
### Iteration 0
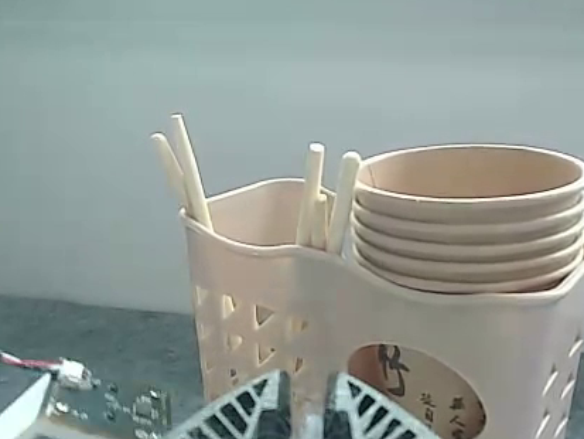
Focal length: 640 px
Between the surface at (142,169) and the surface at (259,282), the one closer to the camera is the surface at (259,282).
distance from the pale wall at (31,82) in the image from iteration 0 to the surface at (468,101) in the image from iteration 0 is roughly 33.1 cm

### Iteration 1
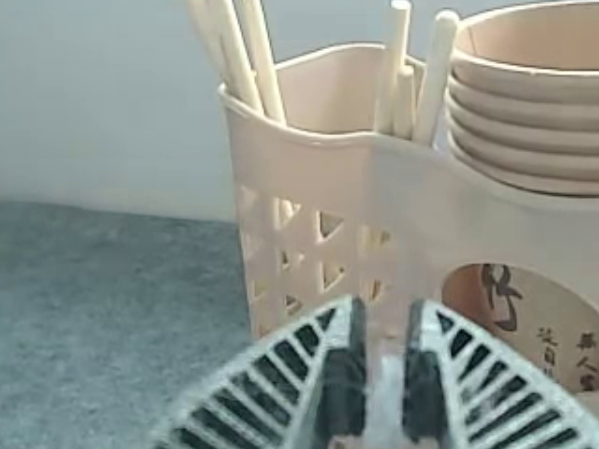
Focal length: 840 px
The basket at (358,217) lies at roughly 22.4 cm from the camera.
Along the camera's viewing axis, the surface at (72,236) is 54.0 cm out.
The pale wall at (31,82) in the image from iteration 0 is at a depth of 51.6 cm.
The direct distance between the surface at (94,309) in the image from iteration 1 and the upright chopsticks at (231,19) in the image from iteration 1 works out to 25.9 cm.
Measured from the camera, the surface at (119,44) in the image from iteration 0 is 48.7 cm away.
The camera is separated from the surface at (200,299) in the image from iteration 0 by 25.2 cm.
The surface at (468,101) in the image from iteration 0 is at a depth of 42.9 cm.
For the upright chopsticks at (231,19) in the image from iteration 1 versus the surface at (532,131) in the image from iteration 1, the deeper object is the upright chopsticks at (231,19) in the image from iteration 1.
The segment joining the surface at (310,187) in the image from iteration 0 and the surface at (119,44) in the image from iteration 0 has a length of 33.2 cm.
